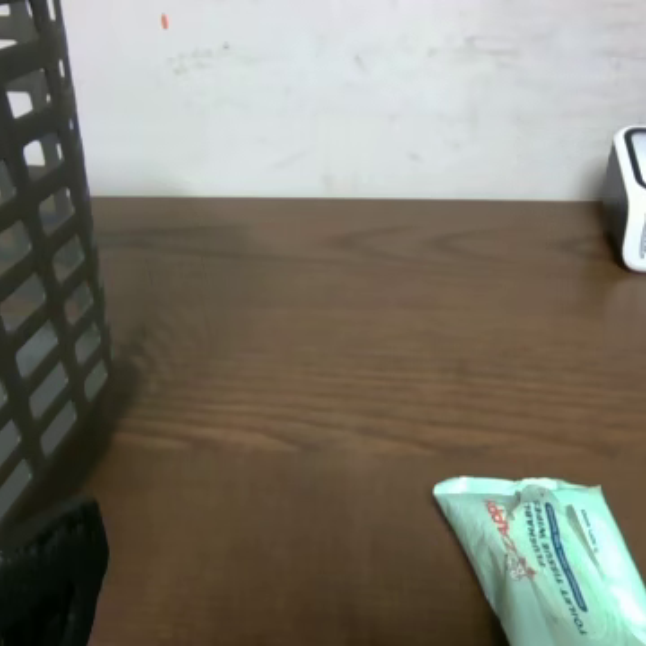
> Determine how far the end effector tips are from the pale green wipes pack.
0.167 m.
